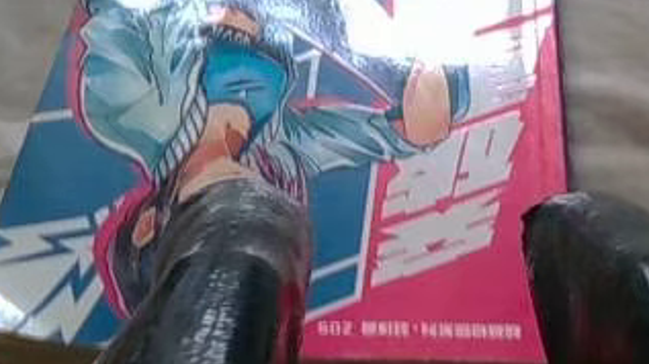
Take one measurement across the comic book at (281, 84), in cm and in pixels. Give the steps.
Actual span ≈ 15.2 cm
Edges: (51, 77), (560, 93)
Span in the image = sqrt((560 - 51)^2 + (93 - 77)^2) = 509 px
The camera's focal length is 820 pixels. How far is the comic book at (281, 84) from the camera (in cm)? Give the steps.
Depth = focal length * actual span / span in the image = 820 * 15.2 / 509 = 24.5 cm
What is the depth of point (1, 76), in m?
0.258
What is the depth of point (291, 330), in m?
0.073
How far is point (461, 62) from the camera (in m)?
0.247
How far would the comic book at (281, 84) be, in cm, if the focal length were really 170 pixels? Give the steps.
Depth = focal length * actual span / span in the image = 170 * 15.2 / 509 = 5.1 cm
